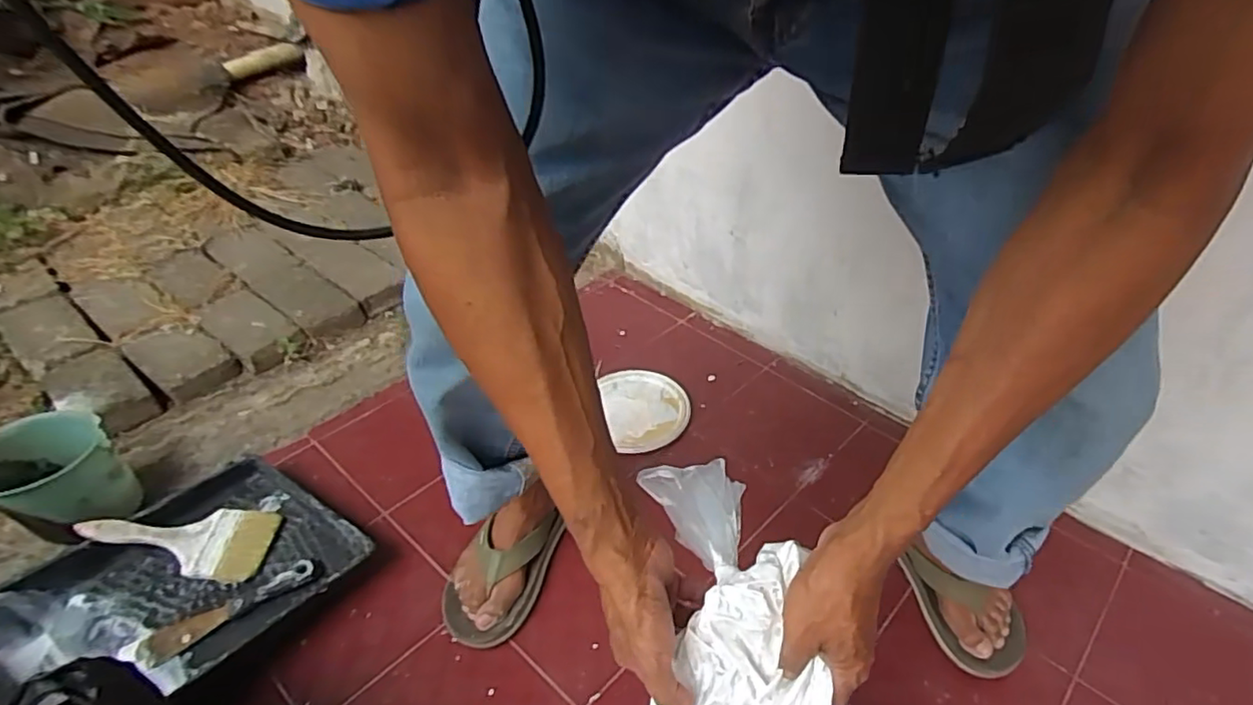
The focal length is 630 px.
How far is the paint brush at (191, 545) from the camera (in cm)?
77.5
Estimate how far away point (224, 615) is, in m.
0.724
